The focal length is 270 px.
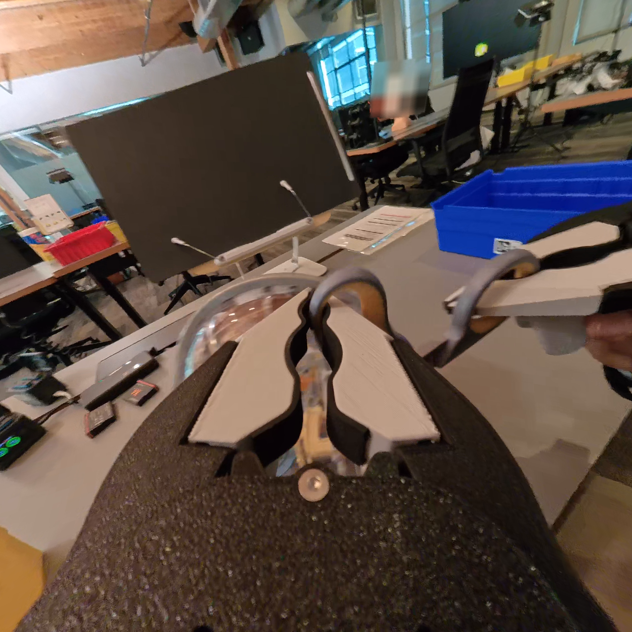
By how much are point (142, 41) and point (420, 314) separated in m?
7.607

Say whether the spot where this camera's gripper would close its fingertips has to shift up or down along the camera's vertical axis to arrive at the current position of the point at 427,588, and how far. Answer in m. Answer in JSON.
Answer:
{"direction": "down", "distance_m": 0.056}

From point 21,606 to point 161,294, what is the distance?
9.968 feet

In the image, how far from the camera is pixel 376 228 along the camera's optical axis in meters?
0.780

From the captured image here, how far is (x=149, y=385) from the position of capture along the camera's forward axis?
1.536 feet

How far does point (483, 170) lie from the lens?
10.330ft

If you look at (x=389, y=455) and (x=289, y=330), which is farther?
(x=289, y=330)

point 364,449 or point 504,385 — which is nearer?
point 364,449

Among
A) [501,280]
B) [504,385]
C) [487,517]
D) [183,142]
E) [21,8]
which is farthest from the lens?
[21,8]

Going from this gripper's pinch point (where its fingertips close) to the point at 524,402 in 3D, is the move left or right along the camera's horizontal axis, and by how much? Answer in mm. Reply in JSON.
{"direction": "right", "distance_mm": 224}

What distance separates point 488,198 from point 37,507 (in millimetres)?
973

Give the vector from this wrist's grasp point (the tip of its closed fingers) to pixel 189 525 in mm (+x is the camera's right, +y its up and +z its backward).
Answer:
(-22, -51, 106)

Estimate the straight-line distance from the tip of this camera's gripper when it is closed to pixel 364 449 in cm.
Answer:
9.8

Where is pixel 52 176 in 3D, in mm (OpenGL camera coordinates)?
(-3183, 1684, -3203)

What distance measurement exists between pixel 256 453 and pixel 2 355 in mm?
2409

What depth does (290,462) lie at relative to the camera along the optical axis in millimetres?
178

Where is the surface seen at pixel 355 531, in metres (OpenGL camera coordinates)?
(0.007, -0.037, -0.046)

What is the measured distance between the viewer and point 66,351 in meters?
1.801

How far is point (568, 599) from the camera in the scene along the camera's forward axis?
0.042m

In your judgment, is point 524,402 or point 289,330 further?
point 524,402

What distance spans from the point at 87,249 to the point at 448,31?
7026 millimetres

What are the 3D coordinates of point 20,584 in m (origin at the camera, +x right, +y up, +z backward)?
(-0.278, -0.253, -0.250)

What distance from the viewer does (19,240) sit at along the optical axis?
184.7 centimetres

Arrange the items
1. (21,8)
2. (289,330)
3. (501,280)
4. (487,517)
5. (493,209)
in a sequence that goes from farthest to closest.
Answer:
(21,8), (493,209), (501,280), (289,330), (487,517)

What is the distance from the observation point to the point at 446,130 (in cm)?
188.4

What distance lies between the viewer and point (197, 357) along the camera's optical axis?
0.522 feet

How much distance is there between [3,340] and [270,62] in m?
1.970
